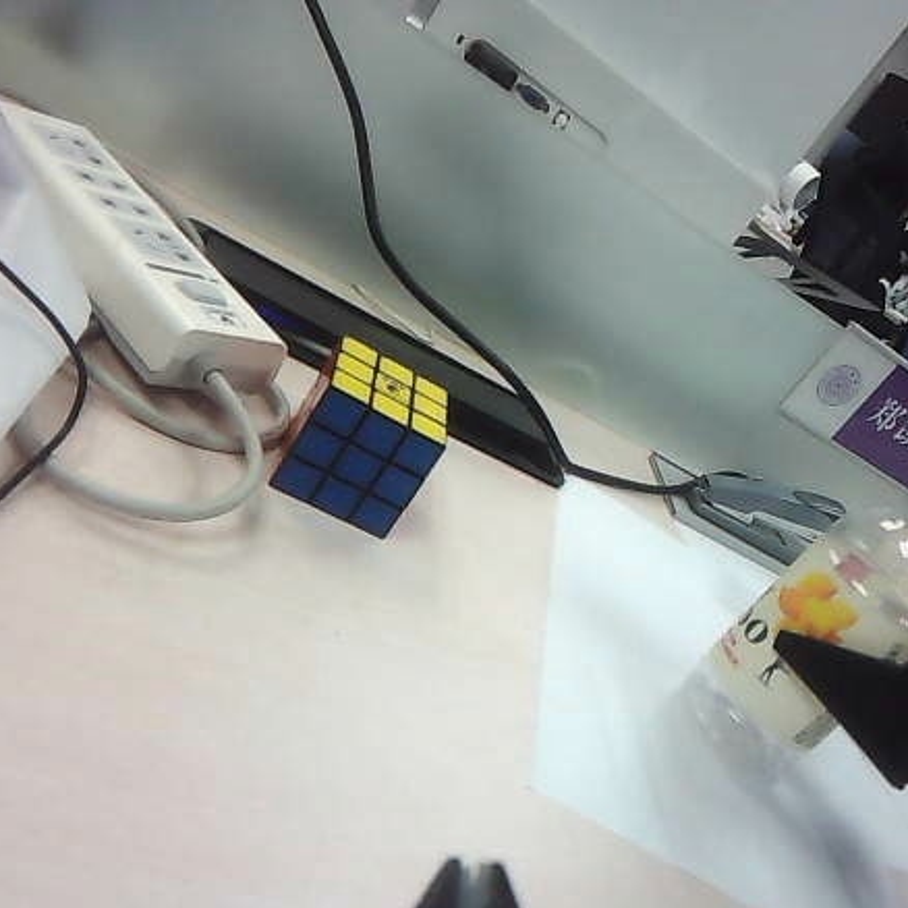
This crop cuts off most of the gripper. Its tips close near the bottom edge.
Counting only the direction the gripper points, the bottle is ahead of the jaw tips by 30.3 cm.
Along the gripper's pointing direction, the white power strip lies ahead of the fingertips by 31.7 cm.
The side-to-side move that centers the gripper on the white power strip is 15.8 cm left.
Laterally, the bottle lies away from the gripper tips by 15.1 cm right.
